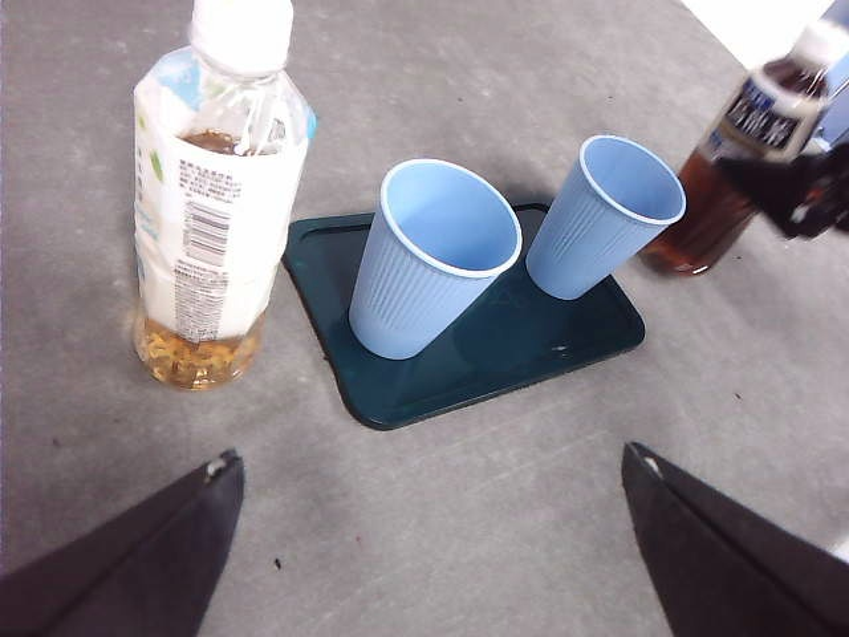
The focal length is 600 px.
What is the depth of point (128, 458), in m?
0.300
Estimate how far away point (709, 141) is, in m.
0.464
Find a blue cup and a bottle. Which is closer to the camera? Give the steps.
Blue cup: at (576, 235), depth: about 42.2 cm
Bottle: at (226, 125), depth: about 20.7 cm
Depths: 20.7 < 42.2
Closer to the camera: bottle
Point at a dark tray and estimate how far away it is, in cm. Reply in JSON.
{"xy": [520, 337], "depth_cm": 43.9}
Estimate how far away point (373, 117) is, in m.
0.526
